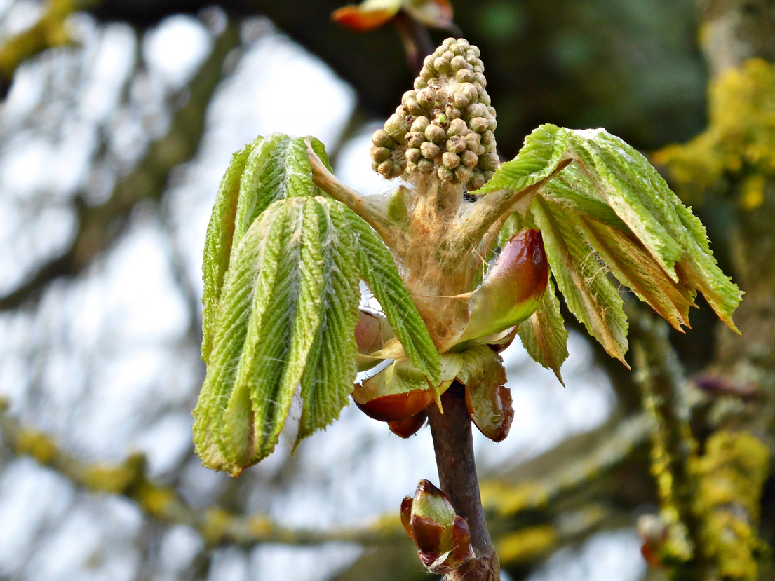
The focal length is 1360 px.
What is the distance between the camera and the unopened bud at 436,529?
Answer: 23.6 cm
Is the separation between the green leaflet at 293,327 and the camera under 40 cm? Answer yes or no.
Answer: Yes
If you measured straight from the reddish brown bud tip at 398,406 to the flower bud cluster at 442,122 with a ruler, what would you get?
Answer: 5.3 cm
How far from the camera would you say the flower bud cluster at 442,122 is?
Answer: 25.4 cm
depth of the reddish brown bud tip at 398,406
Answer: 24.4 cm
Calculate the distance from the spot at 414,229 to the unopened bud at 436,529.
Answer: 6.0 cm
How far off is the green leaflet at 293,327 from the spot at 466,76?
Answer: 6.1 cm
